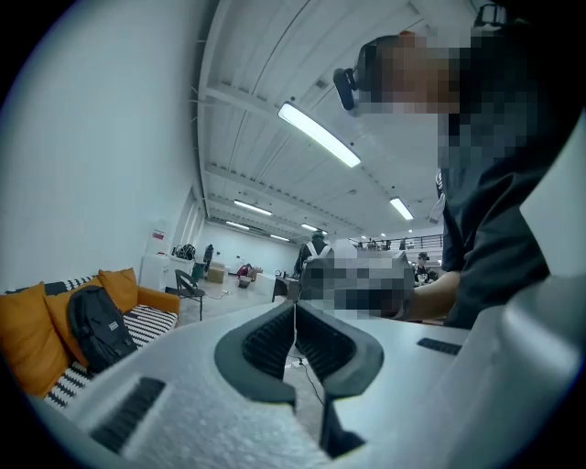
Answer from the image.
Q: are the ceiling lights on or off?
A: the ceiling lights are on.
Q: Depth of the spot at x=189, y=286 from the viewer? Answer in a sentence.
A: Looking through the camera, the spot at x=189, y=286 is about 1.64 metres away.
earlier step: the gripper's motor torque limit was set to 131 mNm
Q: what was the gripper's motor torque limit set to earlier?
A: 131 mNm
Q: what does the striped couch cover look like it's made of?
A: woven fabric
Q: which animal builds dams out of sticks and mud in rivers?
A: a beaver
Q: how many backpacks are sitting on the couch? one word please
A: one
